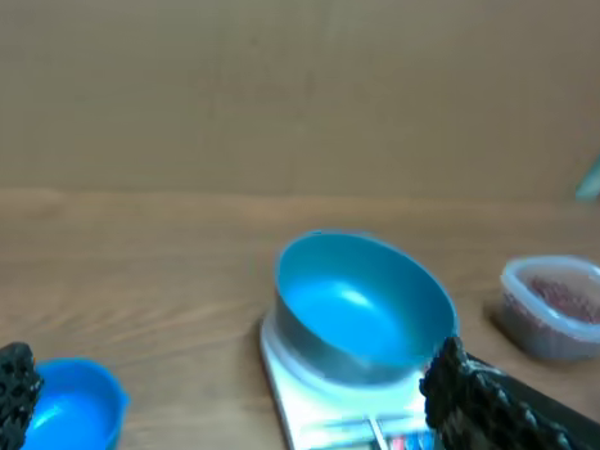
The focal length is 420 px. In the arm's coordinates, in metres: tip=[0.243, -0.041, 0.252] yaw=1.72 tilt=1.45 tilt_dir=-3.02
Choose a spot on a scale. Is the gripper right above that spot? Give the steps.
Scale: at (323, 418)
Going straight down, the gripper lands: below the picture
Offset right in the picture ≈ 0.117 m
Offset up in the picture ≈ 0.144 m
Picture right, in the arm's axes = (cos(yaw), sin(yaw)) = (cos(1.72), sin(1.72)) = (-0.149, 0.989)
Picture up, in the arm's axes = (-sin(yaw), cos(yaw)) = (-0.989, -0.149)
Move = offset right × picture right + offset up × picture up = 0.117 × (-0.149, 0.989) + 0.144 × (-0.989, -0.149) = (-0.160, 0.094) m
Target = tip + move = (0.243, -0.041) + (-0.160, 0.094) = (0.083, 0.053) m
Length of the move = √((-0.160)² + 0.094²) = 0.186 m
Lined up (within 0.02 m)? 0.186 ≥ 0.02, so no
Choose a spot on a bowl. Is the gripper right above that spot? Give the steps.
Bowl: at (360, 302)
Going straight down, the gripper lands: below the picture
Offset right in the picture ≈ 0.173 m
Offset up in the picture ≈ 0.271 m
Picture right, in the arm's axes = (cos(yaw), sin(yaw)) = (cos(1.72), sin(1.72)) = (-0.149, 0.989)
Picture up, in the arm's axes = (-sin(yaw), cos(yaw)) = (-0.989, -0.149)
Move = offset right × picture right + offset up × picture up = 0.173 × (-0.149, 0.989) + 0.271 × (-0.989, -0.149) = (-0.294, 0.131) m
Target = tip + move = (0.243, -0.041) + (-0.294, 0.131) = (-0.051, 0.090) m
Length of the move = √((-0.294)² + 0.131²) = 0.322 m
Lined up (within 0.02 m)? 0.322 ≥ 0.02, so no
